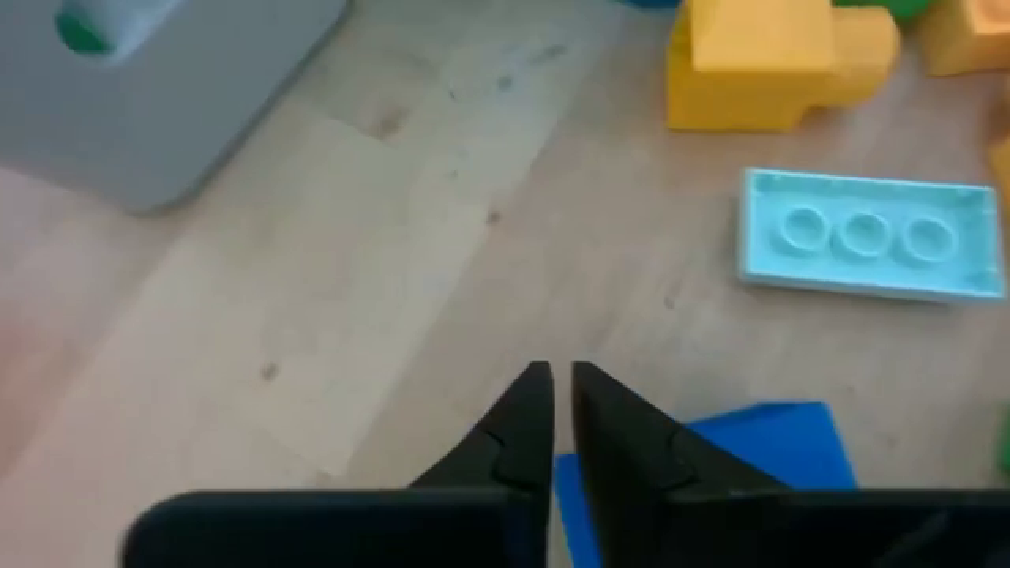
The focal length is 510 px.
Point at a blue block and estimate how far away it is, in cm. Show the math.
Position in the image: (860, 235)
Endpoints: (869, 294), (877, 181)
Span in the image = sqrt((877 - 869)**2 + (294 - 181)**2) = 113 px
Actual span ~ 3.3 cm
Depth = focal length * actual span / span in the image = 510 * 3.3 / 113 = 14.9 cm
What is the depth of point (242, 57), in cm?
15.8
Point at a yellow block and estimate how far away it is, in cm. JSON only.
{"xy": [983, 49], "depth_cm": 15.1}
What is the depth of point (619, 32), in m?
0.176
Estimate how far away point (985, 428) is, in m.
0.136
